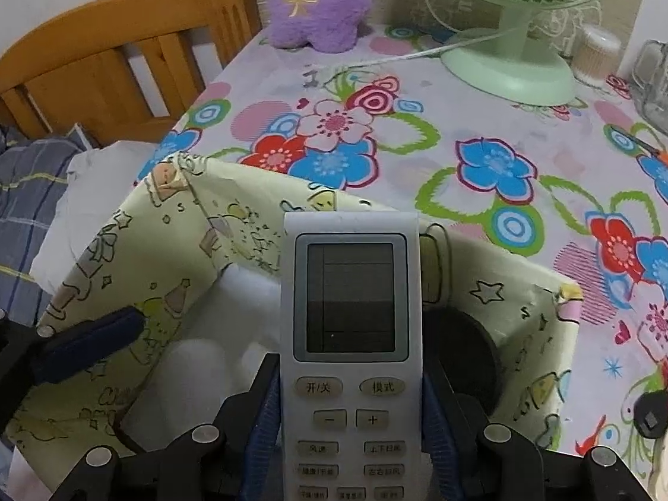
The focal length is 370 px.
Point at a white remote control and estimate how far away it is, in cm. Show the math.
Position in the image: (351, 297)
Edges: (282, 388), (421, 385)
Apparent size = sqrt((421 - 282)^2 + (388 - 385)^2) = 139 px
Real size: about 4.2 cm
Depth = focal length * real size / apparent size = 370 * 4.2 / 139 = 11.2 cm
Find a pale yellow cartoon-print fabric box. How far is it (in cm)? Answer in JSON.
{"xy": [196, 217], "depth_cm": 18.3}
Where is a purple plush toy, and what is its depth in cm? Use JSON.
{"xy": [301, 16], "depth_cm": 35.5}
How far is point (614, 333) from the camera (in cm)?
19.9
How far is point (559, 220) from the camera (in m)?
0.247
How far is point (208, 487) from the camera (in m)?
0.064
